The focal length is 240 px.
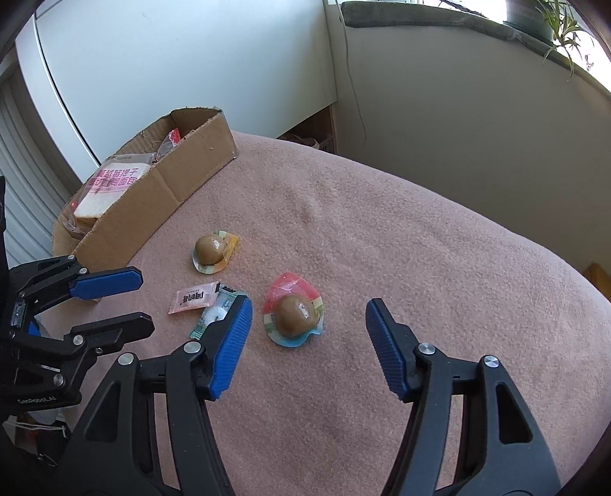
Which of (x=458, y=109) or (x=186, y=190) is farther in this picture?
(x=458, y=109)

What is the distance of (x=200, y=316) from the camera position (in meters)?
0.153

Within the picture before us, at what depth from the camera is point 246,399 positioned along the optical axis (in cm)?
11.9

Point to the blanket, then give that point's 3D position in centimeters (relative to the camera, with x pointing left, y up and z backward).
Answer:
(419, 267), at (-7.8, -1.4, -14.8)

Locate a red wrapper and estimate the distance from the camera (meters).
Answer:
(296,315), 0.133 meters

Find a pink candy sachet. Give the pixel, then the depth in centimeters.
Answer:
[194, 302], 15.9 centimeters

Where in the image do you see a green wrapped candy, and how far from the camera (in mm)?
(216,312), 148 mm

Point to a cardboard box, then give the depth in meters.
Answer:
(166, 183), 0.201 meters

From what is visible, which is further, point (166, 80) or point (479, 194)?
point (479, 194)

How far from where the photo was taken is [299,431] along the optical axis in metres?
0.104

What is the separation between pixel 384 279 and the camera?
0.149 m

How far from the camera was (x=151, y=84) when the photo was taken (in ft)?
0.815

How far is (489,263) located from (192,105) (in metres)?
0.471

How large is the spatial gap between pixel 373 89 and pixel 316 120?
0.241 metres

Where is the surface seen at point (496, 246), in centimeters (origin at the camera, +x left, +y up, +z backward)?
(-15.1, 0.0, -14.3)

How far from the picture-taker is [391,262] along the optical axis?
15.5 centimetres

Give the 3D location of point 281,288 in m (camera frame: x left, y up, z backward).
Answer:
(0.016, -0.026, -0.152)

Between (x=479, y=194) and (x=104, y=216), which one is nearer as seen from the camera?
(x=104, y=216)

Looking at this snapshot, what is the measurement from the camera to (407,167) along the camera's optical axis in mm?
596

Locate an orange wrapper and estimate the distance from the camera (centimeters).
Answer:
(210, 250), 17.4 centimeters

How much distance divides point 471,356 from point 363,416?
0.074 metres

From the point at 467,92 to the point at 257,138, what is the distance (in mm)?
458

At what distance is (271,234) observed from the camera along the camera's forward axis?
0.611 ft
